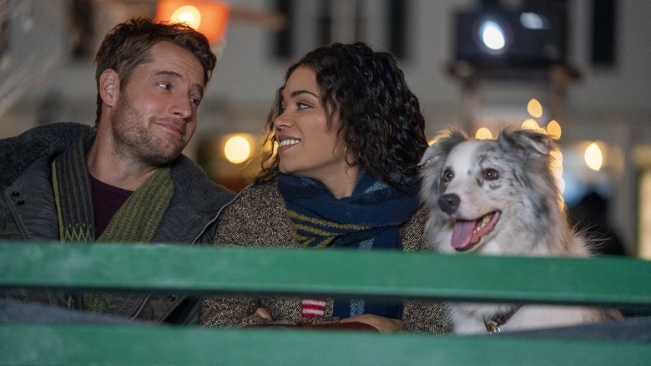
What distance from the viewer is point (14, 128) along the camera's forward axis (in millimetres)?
13047

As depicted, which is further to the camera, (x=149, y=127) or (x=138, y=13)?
(x=138, y=13)

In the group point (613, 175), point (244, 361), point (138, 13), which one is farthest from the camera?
point (613, 175)

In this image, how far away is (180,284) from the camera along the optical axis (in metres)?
1.24

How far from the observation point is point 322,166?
2881 millimetres

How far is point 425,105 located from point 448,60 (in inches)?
28.6

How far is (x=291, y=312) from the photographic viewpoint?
107 inches

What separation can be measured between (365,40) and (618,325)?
37.7ft

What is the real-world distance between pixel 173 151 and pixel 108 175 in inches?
10.9

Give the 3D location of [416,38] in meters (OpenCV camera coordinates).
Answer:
(1.33, -2.11, 12.72)

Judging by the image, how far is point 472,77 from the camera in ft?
21.6

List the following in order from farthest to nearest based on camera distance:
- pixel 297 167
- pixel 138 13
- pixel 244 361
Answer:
1. pixel 138 13
2. pixel 297 167
3. pixel 244 361

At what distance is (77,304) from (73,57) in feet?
36.7

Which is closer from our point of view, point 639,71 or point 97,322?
point 97,322

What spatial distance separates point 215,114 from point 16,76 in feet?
27.6

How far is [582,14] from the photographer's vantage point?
41.5ft

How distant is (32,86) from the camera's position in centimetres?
468

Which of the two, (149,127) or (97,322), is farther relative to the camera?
(149,127)

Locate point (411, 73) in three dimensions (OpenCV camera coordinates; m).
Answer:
(1.25, -1.59, 12.76)

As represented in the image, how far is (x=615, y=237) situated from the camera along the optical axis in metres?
4.93

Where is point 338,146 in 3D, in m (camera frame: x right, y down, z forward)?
(0.04, -0.12, 2.90)

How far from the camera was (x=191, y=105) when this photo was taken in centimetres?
307

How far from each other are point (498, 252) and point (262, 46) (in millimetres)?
10757
